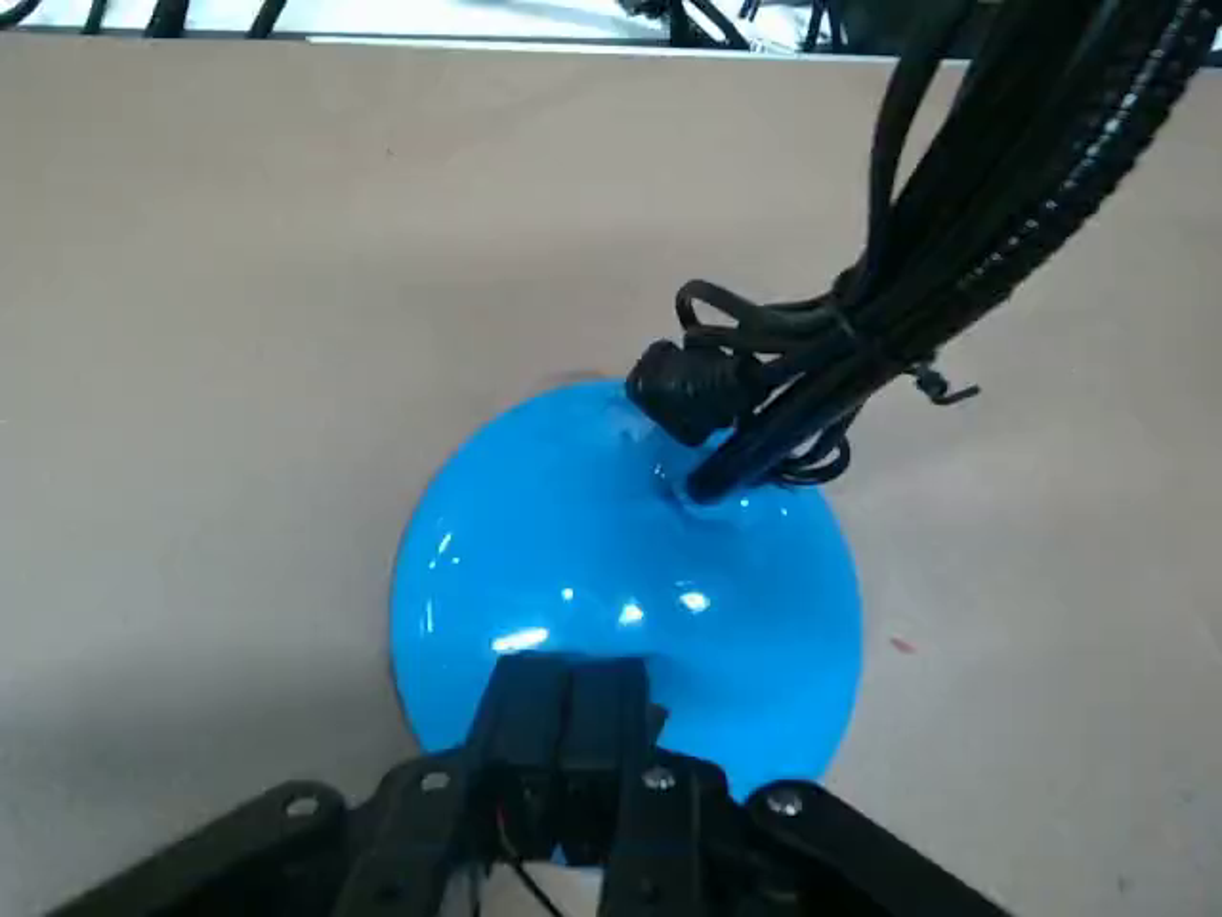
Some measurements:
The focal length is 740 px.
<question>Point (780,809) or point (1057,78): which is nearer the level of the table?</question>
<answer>Point (780,809)</answer>
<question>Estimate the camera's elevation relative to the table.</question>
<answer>0.218 m</answer>
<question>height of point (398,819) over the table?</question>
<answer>0.114 m</answer>
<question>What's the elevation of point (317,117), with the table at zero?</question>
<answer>0.000 m</answer>
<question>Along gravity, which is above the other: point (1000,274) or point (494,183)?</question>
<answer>Point (1000,274)</answer>
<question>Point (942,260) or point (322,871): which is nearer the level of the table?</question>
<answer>Point (322,871)</answer>
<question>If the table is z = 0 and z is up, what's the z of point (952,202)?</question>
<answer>0.143 m</answer>
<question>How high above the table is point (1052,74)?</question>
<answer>0.161 m</answer>
